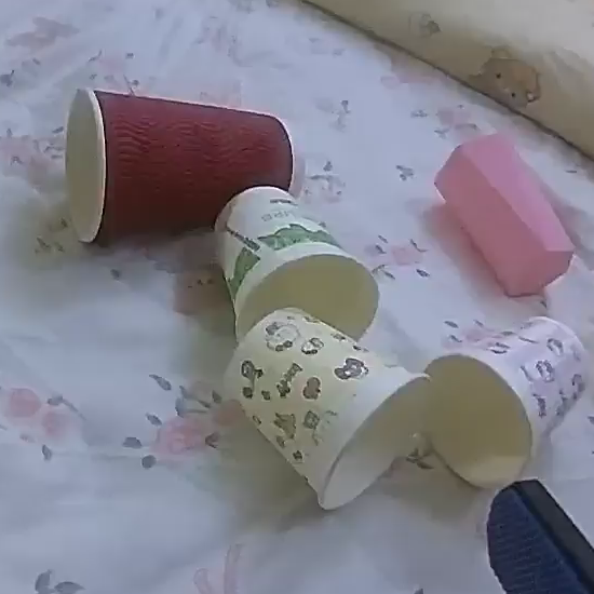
**In a mirrored copy of this image, which would be further left, the cartoon-print cup at <341, 410> or the red cup at <144, 162>?**
The cartoon-print cup

**Which arrow key, left or right, moves a cursor on this image from the red cup at <144, 162> toward the cartoon-print cup at <341, 410>?**
Right

